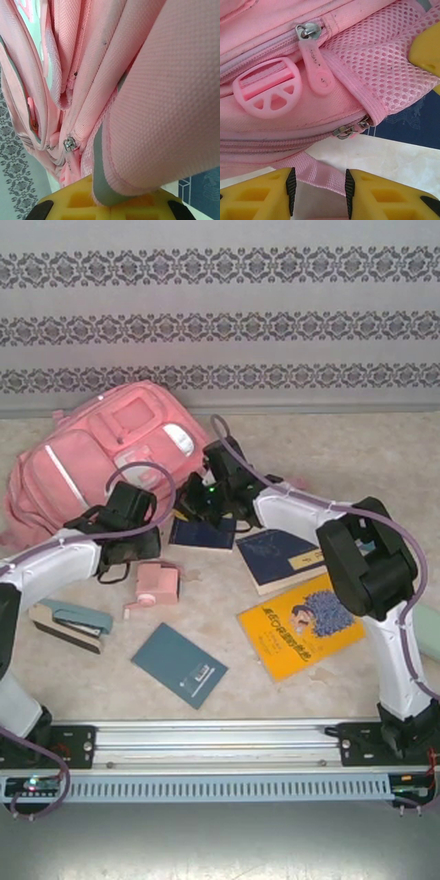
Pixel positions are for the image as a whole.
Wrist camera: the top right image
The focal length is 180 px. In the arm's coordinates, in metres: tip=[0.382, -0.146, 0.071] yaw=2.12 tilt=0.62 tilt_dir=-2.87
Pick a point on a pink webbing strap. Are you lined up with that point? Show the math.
Pink webbing strap: pixel (313, 176)
Where the gripper would land if lowered straight down: (309, 164)
Gap right in the picture ≈ 0.004 m
Gap up in the picture ≈ -0.009 m
Picture right, in the arm's axes = (cos(yaw), sin(yaw)) = (cos(2.12), sin(2.12)) = (-0.522, 0.853)
Picture up, in the arm's axes = (-sin(yaw), cos(yaw)) = (-0.853, -0.522)
Move = gap right * picture right + gap up * picture up = 0.004 * (-0.522, 0.853) + (-0.009) * (-0.853, -0.522) = (0.006, 0.008) m
New position = tip + move = (0.382, -0.146) + (0.006, 0.008) = (0.388, -0.138) m
Length of the move = sqrt(0.006^2 + 0.008^2) = 0.010 m
Lined up (within 0.02 m)? 0.010 < 0.02, so yes
